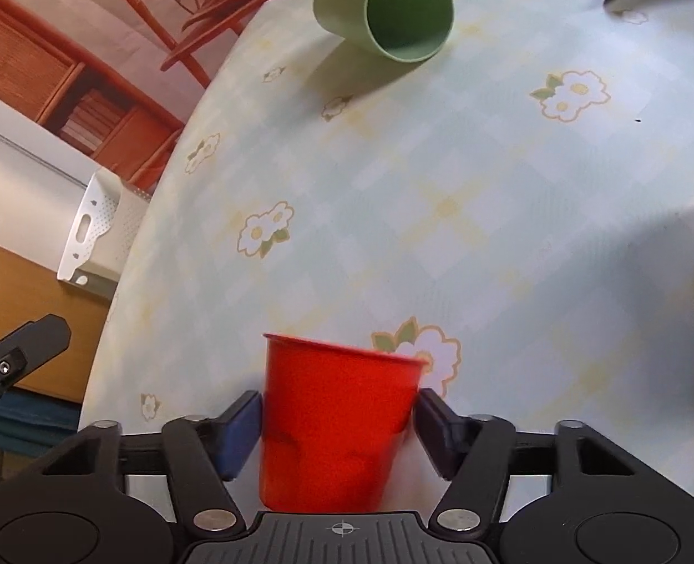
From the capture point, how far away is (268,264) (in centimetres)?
25.2

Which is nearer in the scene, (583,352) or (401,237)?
(583,352)

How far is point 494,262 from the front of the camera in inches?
7.10

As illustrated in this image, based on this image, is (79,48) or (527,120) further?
(79,48)

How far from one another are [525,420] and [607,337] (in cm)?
4.8

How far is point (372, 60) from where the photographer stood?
0.28 metres

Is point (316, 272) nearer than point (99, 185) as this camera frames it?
Yes

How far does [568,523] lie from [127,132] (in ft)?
3.15

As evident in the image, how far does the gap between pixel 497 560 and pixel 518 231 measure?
0.16m

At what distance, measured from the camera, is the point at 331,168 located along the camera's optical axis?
0.842 ft

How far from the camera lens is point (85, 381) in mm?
975

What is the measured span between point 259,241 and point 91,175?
104.6 cm

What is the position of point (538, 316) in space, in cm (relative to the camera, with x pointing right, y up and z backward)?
(8.1, -1.4, -16.1)

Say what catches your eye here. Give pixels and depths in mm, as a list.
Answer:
- green cup [390, 14]: 256 mm
- red cup [335, 424]: 116 mm

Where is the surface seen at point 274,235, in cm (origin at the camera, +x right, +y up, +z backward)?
(-4.6, 3.0, -25.9)

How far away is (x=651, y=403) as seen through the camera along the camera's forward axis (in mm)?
124

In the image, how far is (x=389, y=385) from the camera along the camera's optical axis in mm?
120

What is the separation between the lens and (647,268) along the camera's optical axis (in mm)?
142
